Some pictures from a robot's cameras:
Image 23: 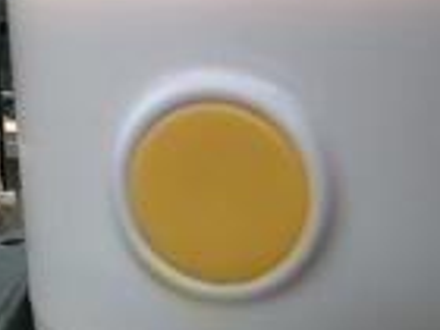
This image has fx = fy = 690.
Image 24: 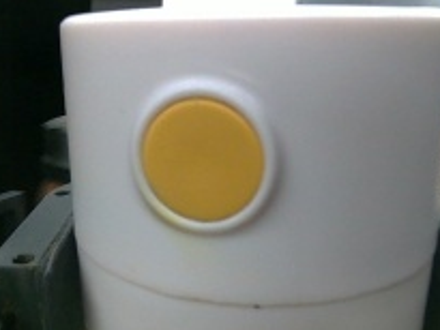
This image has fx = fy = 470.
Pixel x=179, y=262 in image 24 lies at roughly 2.5 inches from the camera.
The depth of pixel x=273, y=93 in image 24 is 2.2 inches.
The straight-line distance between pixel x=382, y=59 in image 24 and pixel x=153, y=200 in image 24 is 1.3 inches.
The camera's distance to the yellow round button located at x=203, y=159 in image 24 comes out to 2.3 inches.
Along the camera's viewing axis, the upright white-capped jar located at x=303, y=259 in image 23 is 2.3 inches out.
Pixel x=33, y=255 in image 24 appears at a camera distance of 2.9 inches.
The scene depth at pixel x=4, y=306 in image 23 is 3.1 inches.
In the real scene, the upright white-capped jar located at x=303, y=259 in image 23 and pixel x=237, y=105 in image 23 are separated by 0.6 inches, point to point.
